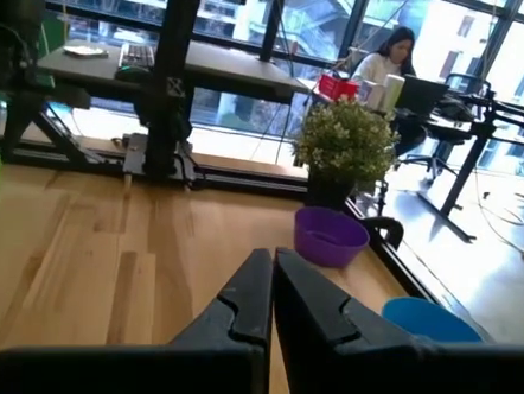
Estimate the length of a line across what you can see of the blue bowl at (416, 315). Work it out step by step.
Actual size ≈ 10.6 cm
Opposite edges: (384, 307), (477, 334)
Size in pixels = √((477 − 384)² + (334 − 307)²) = 97 px
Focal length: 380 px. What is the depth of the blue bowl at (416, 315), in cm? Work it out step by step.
Distance = focal length × actual size / size in pixels = 380 × 10.6 / 97 = 41.5 cm
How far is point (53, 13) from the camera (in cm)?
297.2
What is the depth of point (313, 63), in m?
3.540
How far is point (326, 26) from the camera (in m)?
3.429
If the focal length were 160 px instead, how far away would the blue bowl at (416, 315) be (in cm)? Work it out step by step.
Distance = focal length × actual size / size in pixels = 160 × 10.6 / 97 = 17.5 cm
